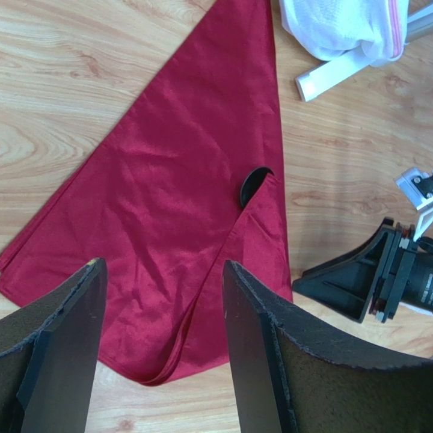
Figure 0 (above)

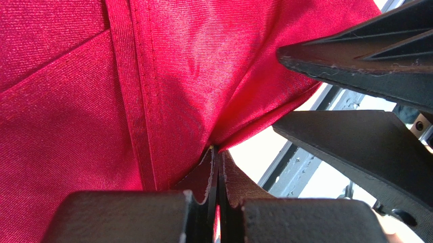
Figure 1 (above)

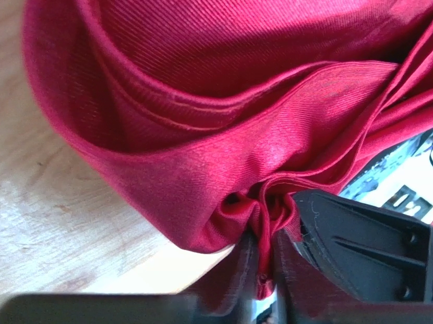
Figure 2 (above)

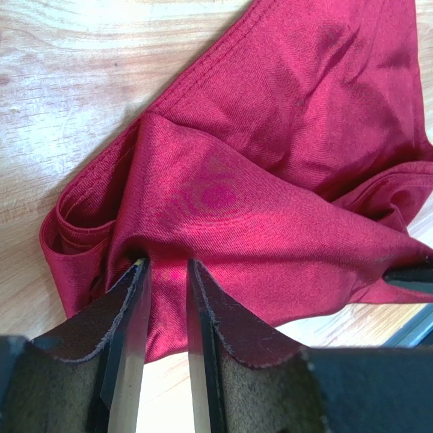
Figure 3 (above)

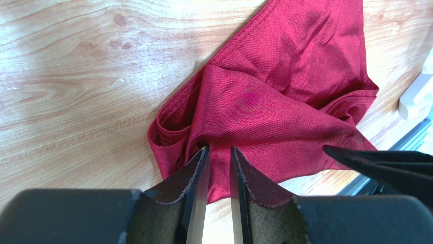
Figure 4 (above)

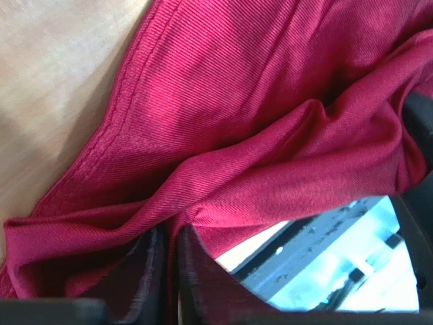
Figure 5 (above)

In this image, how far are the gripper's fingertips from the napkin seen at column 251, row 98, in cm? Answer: 5.8 cm
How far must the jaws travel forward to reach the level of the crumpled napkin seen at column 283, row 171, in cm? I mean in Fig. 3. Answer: 5.9 cm
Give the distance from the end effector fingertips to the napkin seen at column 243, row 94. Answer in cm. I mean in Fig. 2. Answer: 8.1 cm
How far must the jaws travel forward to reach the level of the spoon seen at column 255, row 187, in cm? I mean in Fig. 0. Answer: 23.9 cm
